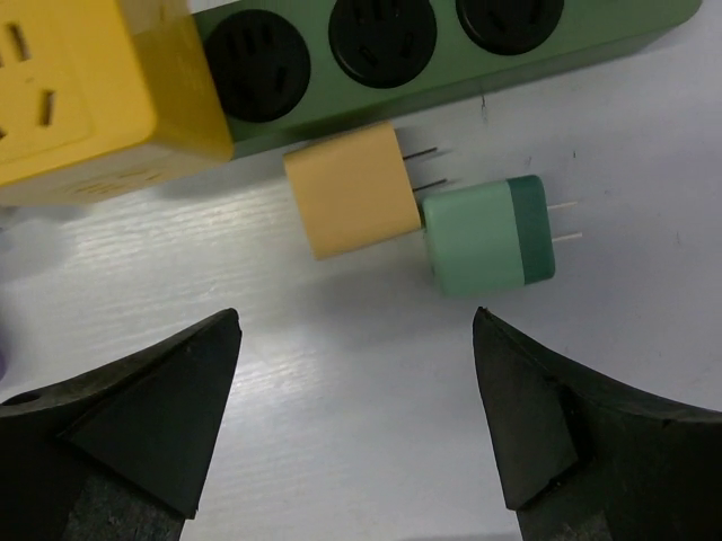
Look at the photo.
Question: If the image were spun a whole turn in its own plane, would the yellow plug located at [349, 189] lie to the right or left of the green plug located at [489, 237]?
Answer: left

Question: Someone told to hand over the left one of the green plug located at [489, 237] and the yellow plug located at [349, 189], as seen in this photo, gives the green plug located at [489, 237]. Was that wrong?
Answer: yes

